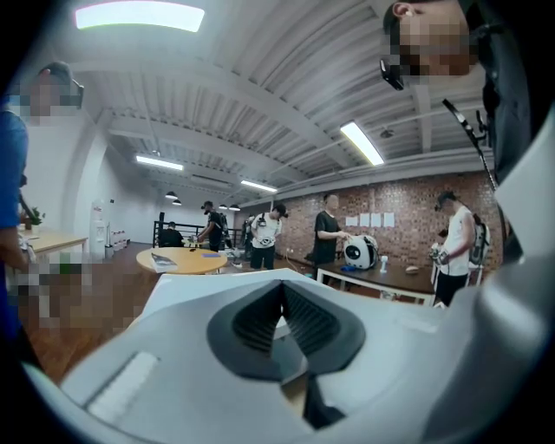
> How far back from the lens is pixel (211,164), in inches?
Its depth is about 144.8 inches.
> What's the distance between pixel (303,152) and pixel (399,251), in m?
Approximately 3.073 meters.
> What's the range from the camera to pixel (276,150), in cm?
292.2 centimeters from the camera.
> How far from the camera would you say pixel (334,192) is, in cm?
Depth: 351.9 centimeters.
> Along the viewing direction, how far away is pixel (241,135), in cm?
Looks like 239.8 centimeters.
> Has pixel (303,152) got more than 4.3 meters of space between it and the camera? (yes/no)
No.
